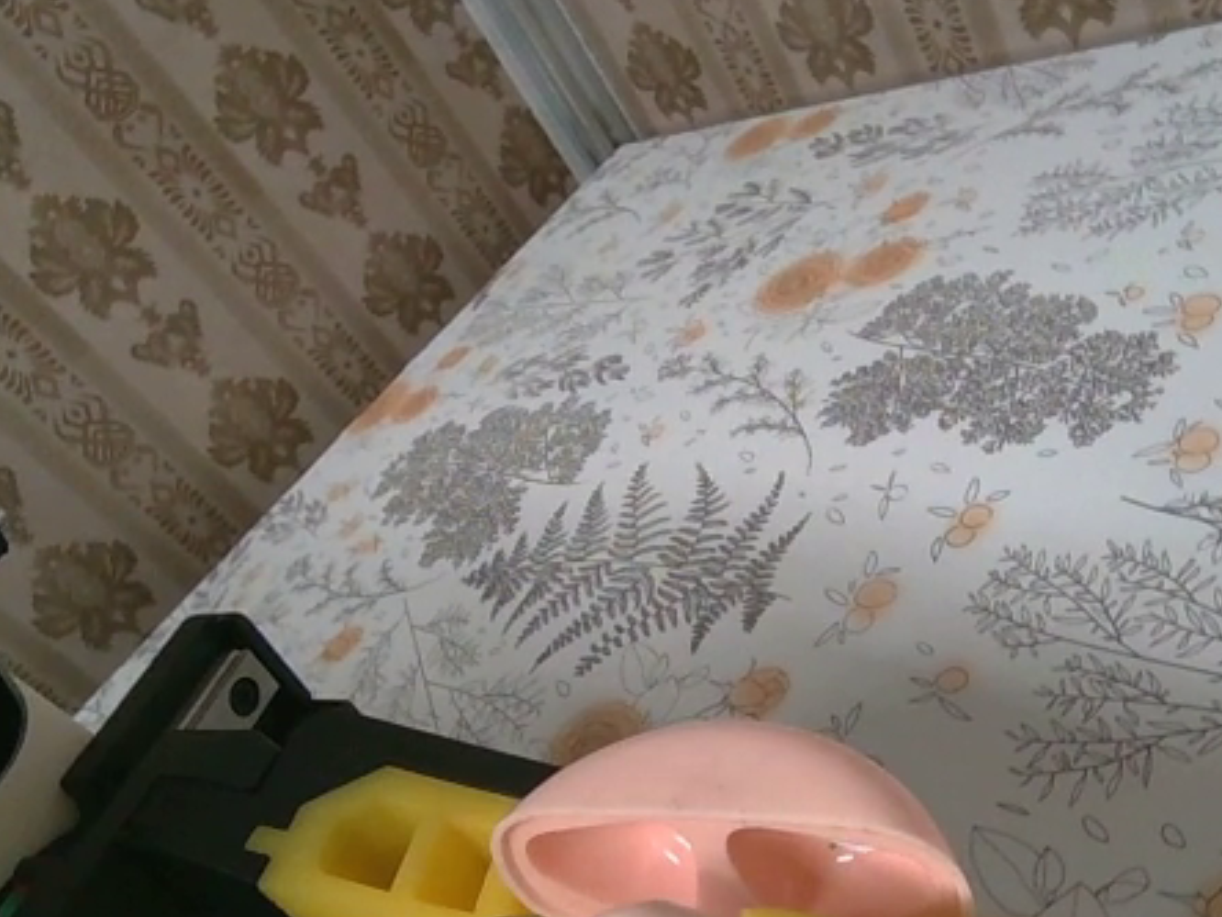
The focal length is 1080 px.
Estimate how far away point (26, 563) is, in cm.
61.2
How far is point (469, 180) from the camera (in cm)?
74.3
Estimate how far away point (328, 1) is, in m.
0.665
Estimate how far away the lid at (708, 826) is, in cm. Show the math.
Actual size ~ 4.2 cm
Edge pixels: (509, 812), (945, 844)
Size in the image = sqrt((945 - 509)**2 + (844 - 812)**2) = 437 px
Depth = focal length * actual size / size in the image = 1080 * 4.2 / 437 = 10.4 cm
